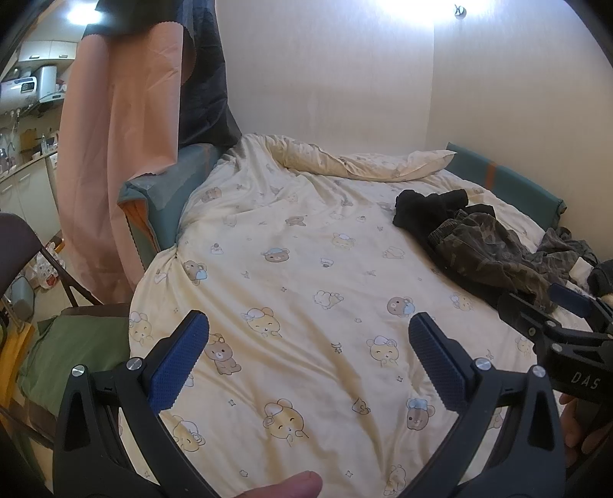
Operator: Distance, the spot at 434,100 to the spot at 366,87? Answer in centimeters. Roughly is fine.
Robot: They're about 56 cm apart.
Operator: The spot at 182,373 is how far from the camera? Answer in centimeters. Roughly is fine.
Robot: I'd say 7 cm.
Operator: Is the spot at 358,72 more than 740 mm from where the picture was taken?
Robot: Yep
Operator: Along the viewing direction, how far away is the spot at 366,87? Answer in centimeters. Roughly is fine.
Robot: 127 cm from the camera.
